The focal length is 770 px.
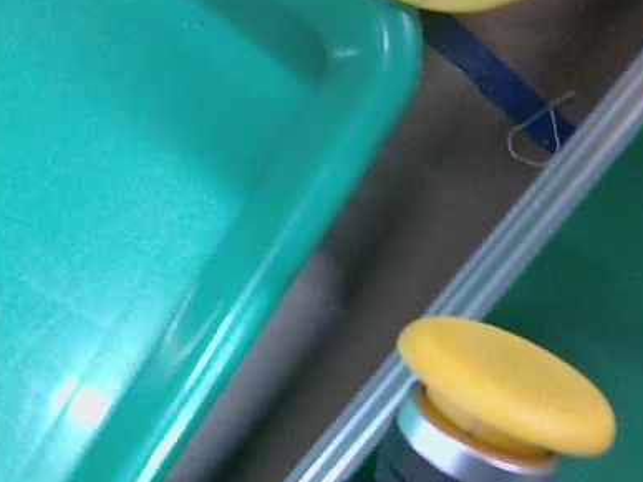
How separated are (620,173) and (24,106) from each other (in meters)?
0.156

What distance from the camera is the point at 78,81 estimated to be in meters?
0.214

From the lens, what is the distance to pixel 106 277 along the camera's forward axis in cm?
22.3

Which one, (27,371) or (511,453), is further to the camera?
(27,371)

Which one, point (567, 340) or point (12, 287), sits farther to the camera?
point (12, 287)

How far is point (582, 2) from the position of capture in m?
0.216

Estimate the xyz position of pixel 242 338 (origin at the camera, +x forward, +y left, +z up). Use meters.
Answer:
(0.202, 0.021, -0.026)

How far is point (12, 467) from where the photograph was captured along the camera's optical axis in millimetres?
232

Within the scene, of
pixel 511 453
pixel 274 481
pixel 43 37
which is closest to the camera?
pixel 511 453

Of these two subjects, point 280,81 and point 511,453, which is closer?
point 511,453

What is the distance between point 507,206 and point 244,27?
0.296 ft

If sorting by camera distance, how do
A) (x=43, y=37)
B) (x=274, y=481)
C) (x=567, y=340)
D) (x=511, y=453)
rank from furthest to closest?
(x=274, y=481) > (x=43, y=37) > (x=567, y=340) > (x=511, y=453)

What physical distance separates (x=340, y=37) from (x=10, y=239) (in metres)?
0.108

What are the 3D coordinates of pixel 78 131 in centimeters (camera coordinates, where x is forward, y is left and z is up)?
(21.6, 6.7, 3.0)

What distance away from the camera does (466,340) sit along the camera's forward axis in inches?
5.66

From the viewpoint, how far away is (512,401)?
127mm

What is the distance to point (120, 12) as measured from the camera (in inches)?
8.32

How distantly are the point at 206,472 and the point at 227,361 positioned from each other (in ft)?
0.173

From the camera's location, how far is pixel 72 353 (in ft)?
0.743

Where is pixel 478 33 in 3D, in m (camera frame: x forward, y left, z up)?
(0.216, -0.044, 0.058)

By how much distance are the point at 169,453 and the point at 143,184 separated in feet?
0.245

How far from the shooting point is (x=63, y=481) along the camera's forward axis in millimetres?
233

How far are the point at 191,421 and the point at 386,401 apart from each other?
0.065m
